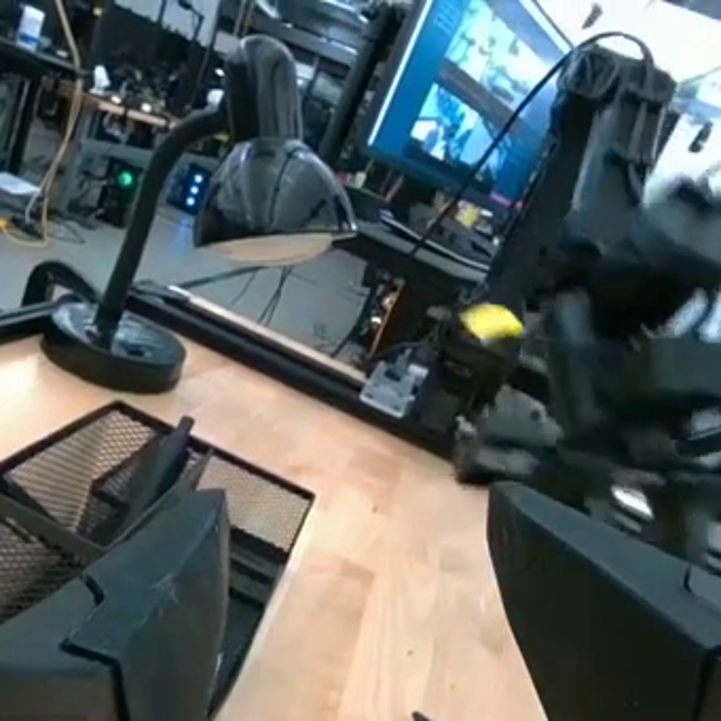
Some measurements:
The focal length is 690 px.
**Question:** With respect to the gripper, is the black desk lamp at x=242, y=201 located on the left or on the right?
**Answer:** Left.

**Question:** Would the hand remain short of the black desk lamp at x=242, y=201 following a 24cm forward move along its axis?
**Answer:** Yes.

